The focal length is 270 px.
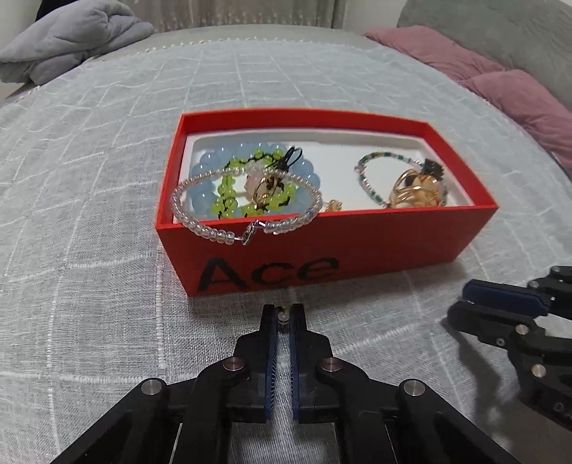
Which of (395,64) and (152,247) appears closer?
(152,247)

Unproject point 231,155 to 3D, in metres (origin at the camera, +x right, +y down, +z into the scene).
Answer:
(-0.032, -0.048, 0.144)

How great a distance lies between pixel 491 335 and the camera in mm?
100

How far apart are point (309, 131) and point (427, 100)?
381 mm

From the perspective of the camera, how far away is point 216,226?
9.4 cm

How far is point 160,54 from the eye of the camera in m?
0.490

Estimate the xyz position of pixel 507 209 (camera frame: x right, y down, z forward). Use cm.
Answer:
(23.5, -3.3, 21.5)

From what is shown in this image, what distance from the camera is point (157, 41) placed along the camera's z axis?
675 millimetres

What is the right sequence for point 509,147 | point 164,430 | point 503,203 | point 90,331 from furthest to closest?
point 509,147 → point 503,203 → point 90,331 → point 164,430

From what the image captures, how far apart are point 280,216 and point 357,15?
229.8cm

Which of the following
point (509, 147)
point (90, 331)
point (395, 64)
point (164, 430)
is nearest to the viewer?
point (164, 430)

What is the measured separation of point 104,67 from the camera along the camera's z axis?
45.0 cm

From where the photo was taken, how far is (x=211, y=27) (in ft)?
2.924

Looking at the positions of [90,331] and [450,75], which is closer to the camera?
[90,331]

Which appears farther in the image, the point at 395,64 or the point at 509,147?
the point at 395,64

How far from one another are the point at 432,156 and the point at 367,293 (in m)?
0.113

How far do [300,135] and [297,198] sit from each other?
0.067 metres

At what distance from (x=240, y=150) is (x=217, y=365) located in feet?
0.388

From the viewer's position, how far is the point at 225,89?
31.0cm

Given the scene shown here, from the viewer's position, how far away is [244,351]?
7.8cm

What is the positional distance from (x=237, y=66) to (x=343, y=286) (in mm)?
422

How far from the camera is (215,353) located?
0.377 ft

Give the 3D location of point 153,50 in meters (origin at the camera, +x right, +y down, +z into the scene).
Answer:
(-0.387, -0.545, 0.549)
